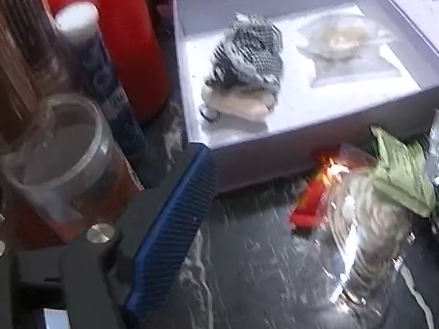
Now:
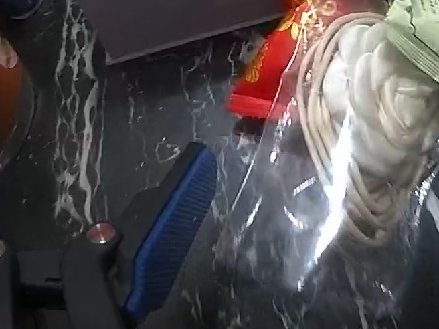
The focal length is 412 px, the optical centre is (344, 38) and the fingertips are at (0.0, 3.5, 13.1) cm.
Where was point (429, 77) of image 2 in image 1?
[398, 203]
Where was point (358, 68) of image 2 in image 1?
[359, 200]
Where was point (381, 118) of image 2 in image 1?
[371, 224]
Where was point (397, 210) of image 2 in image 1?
[382, 272]
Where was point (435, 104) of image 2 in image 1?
[403, 217]
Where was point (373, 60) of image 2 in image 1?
[367, 196]
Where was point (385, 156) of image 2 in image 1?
[374, 243]
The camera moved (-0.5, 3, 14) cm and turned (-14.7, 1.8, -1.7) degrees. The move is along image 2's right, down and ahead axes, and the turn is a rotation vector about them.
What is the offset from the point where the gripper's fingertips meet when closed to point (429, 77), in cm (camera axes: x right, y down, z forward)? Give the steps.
Same point in image 1: (398, 203)
Lens distortion: too large to triangulate
Depth by eye ≈ 16.0 cm
Right of the camera = (x - centre x) · depth / focal length = (429 - 344) · 16.0 / 412 = 3.3 cm
Down from the camera = (y - centre y) · depth / focal length = (77 - 38) · 16.0 / 412 = 1.5 cm
Offset = (right, down, depth) - fingertips = (3.3, 1.5, 16.0) - (0.0, 3.5, 13.1) = (3.3, -2.0, 2.9) cm
Would the fingertips close on that exact spot? no
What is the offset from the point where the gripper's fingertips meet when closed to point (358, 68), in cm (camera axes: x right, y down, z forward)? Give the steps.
Same point in image 1: (359, 200)
Lens distortion: too large to triangulate
Depth by eye ≈ 14.6 cm
Right of the camera = (x - centre x) · depth / focal length = (358 - 344) · 14.6 / 412 = 0.5 cm
Down from the camera = (y - centre y) · depth / focal length = (68 - 38) · 14.6 / 412 = 1.1 cm
Offset = (right, down, depth) - fingertips = (0.5, 1.1, 14.6) - (0.0, 3.5, 13.1) = (0.5, -2.4, 1.5) cm
Would the fingertips close on that exact spot? no
